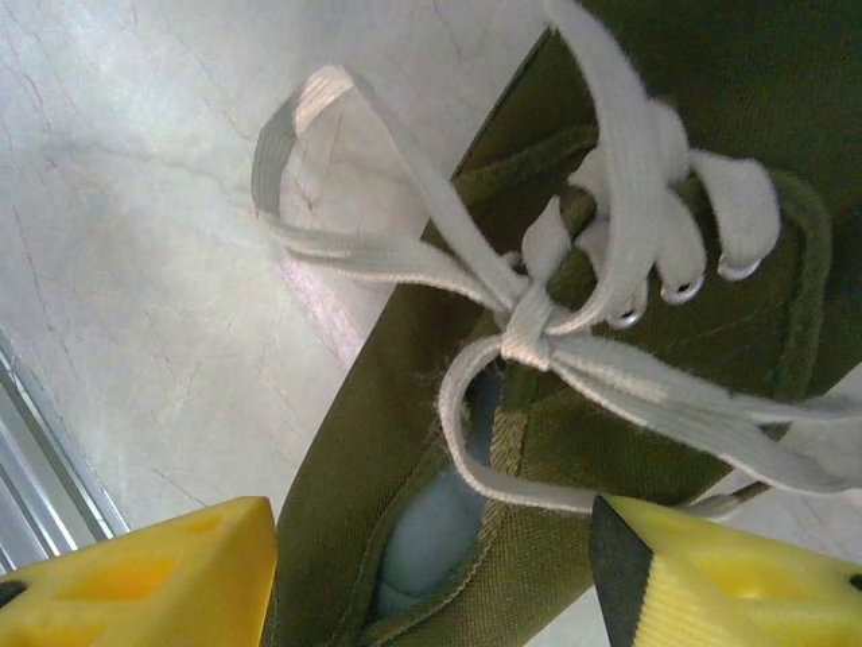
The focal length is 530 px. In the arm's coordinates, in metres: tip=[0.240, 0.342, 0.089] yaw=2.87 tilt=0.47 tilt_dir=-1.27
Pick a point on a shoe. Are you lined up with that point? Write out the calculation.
Shoe: pixel (666, 158)
Where the gripper would land: (456, 487)
Gap right in the image ≈ 0.038 m
Gap up in the image ≈ 0.064 m
Image right, in the arm's axes = (cos(yaw), sin(yaw)) = (cos(2.87), sin(2.87)) = (-0.963, 0.268)
Image up, in the arm's axes = (-sin(yaw), cos(yaw)) = (-0.268, -0.963)
Move = gap right * image right + gap up * image up = 0.038 * (-0.963, 0.268) + 0.064 * (-0.268, -0.963) = (-0.054, -0.051) m
Goal = tip + move = (0.240, 0.342) + (-0.054, -0.051) = (0.186, 0.291) m
Distance to move = sqrt((-0.054)^2 + (-0.051)^2) = 0.074 m
Lined up (within 0.02 m)? 0.074 >= 0.02, so no
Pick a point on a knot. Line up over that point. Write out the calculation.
Knot: pixel (525, 344)
Where the gripper would land: (456, 487)
Gap right in the image ≈ 0.016 m
Gap up in the image ≈ 0.032 m
Image right, in the arm's axes = (cos(yaw), sin(yaw)) = (cos(2.87), sin(2.87)) = (-0.963, 0.268)
Image up, in the arm's axes = (-sin(yaw), cos(yaw)) = (-0.268, -0.963)
Move = gap right * image right + gap up * image up = 0.016 * (-0.963, 0.268) + 0.032 * (-0.268, -0.963) = (-0.024, -0.027) m
Goal = tip + move = (0.240, 0.342) + (-0.024, -0.027) = (0.216, 0.315) m
Distance to move = sqrt((-0.024)^2 + (-0.027)^2) = 0.036 m
Lined up already (within 0.02 m)? 0.036 >= 0.02, so no
